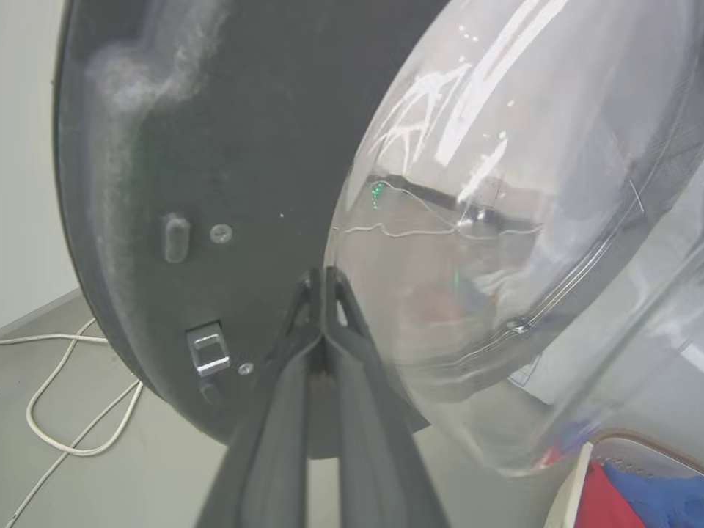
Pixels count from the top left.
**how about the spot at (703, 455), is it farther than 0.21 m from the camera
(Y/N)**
Y.

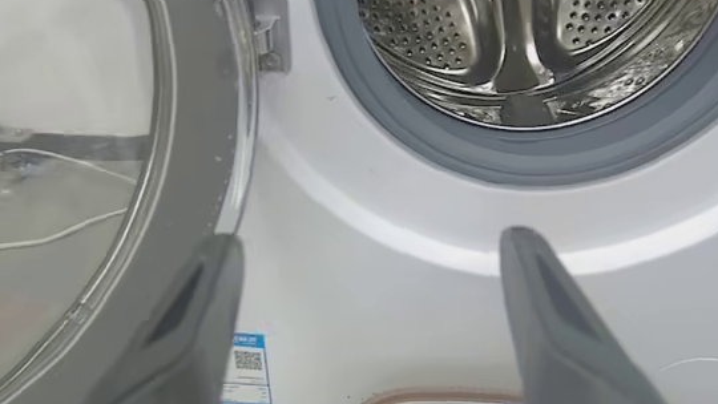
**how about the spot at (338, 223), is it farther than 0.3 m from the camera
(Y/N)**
Y.

